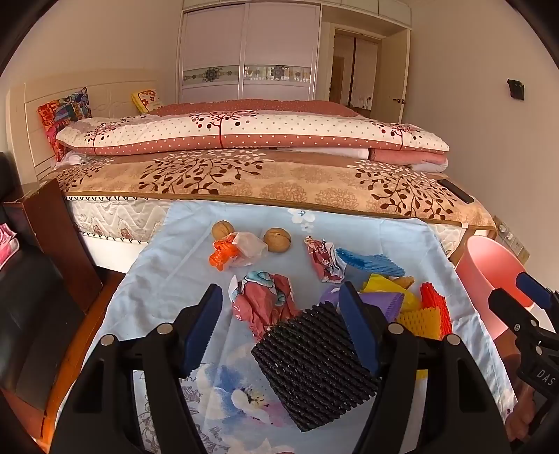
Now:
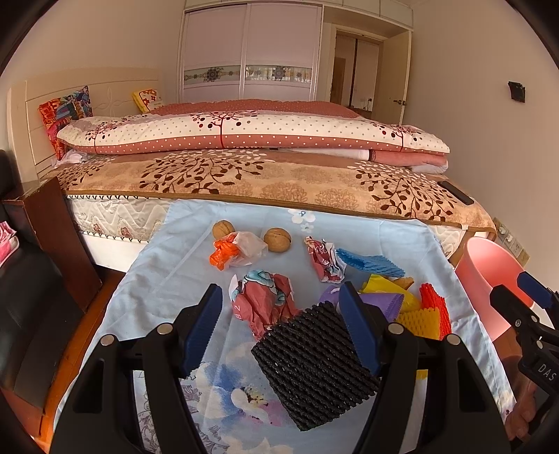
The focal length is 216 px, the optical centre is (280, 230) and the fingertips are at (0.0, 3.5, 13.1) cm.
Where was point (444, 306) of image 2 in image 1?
[445, 305]
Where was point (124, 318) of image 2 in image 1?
[125, 320]
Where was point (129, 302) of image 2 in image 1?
[129, 304]
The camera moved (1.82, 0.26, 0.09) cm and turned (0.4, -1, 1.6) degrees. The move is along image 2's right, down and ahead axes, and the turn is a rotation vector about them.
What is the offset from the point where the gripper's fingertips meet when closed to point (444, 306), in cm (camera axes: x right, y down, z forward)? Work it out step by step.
Match in image 1: (445, 305)
Lens distortion: too large to triangulate
Depth by eye ~ 20.5 cm
Right of the camera ~ 21.3 cm
Down from the camera ~ 9.8 cm
From the fingertips = (right, down, depth) - fingertips = (21.3, 9.8, 20.5) - (0.0, 3.5, 13.1) = (21.3, 6.3, 7.4) cm
Between the fingers? no
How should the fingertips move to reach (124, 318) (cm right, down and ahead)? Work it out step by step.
Match in image 1: (125, 320)
Lens distortion: too large to triangulate
Depth by eye ~ 18.1 cm
Right of the camera ~ -17.6 cm
Down from the camera ~ 10.0 cm
From the fingertips = (right, down, depth) - fingertips = (-17.6, 10.0, 18.1) - (0.0, 3.5, 13.1) = (-17.6, 6.5, 5.0) cm
Between the fingers? no
